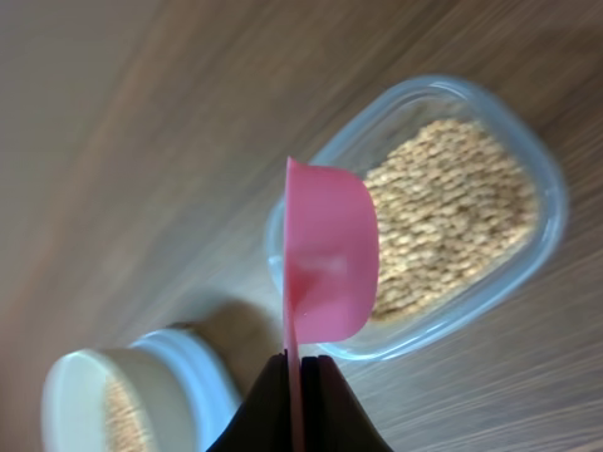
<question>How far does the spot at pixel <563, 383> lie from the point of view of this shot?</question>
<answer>Around 0.24 metres.</answer>
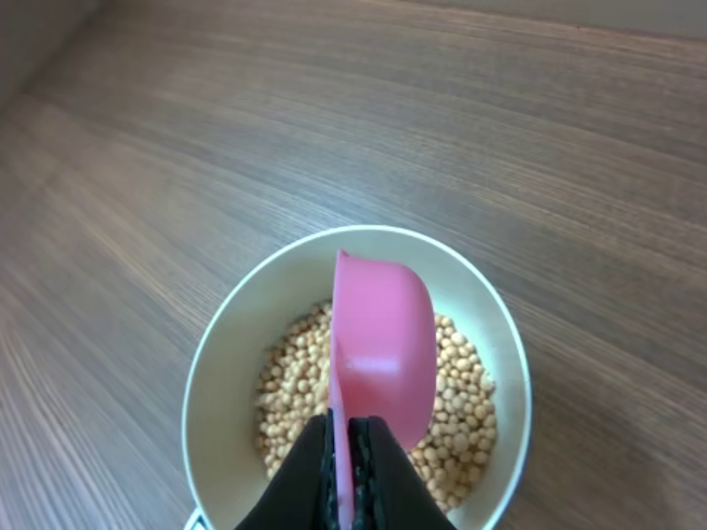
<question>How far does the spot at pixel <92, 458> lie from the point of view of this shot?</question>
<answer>Around 0.38 metres.</answer>
